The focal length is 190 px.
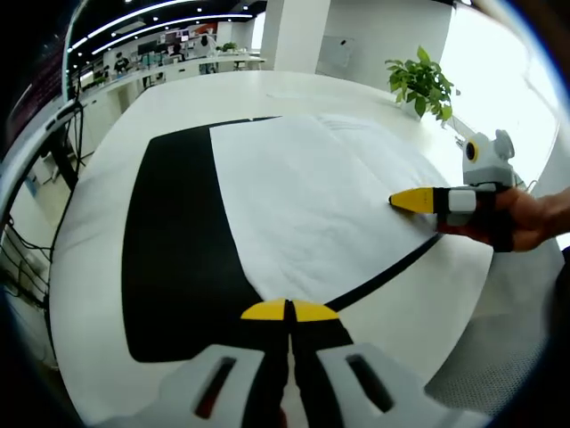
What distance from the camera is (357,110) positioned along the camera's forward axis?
0.459 metres

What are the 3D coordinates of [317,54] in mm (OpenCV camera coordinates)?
(474, -2475, 2112)

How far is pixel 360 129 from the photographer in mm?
323

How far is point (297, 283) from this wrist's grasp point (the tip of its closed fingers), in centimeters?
1.8

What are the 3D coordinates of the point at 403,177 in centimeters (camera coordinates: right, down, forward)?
(17.1, -5.3, 23.4)

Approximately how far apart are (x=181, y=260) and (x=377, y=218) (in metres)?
0.186

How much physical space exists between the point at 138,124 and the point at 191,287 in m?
0.406

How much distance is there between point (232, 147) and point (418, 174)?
0.292 metres

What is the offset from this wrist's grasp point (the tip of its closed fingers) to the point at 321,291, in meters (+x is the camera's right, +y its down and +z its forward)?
(0.022, -0.002, 0.014)

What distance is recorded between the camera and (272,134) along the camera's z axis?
10.50 inches

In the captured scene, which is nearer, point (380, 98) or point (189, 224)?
point (189, 224)

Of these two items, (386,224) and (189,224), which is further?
(386,224)

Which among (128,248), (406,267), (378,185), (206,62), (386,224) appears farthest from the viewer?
(206,62)

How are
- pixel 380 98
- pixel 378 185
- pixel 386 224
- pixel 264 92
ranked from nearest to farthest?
1. pixel 386 224
2. pixel 378 185
3. pixel 264 92
4. pixel 380 98

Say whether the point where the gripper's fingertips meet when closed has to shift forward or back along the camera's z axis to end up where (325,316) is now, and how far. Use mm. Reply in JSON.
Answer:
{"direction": "back", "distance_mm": 29}

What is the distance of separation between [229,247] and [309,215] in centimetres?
7.7

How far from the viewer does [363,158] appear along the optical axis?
0.248 meters

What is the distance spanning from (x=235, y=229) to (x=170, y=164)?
14.0cm

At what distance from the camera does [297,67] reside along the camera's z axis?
7.244 feet

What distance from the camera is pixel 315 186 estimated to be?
0.652 feet

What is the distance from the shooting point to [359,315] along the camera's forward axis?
12.1 cm

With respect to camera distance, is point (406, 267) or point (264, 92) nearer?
point (406, 267)

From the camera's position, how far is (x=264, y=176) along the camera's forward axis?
0.202 meters

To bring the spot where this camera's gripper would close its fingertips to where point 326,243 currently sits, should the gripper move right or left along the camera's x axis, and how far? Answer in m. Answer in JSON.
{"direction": "right", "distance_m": 0.030}

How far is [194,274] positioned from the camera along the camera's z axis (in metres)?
0.126

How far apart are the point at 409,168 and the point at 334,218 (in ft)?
0.634

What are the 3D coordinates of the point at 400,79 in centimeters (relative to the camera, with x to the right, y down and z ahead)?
(53.4, -63.2, 59.2)
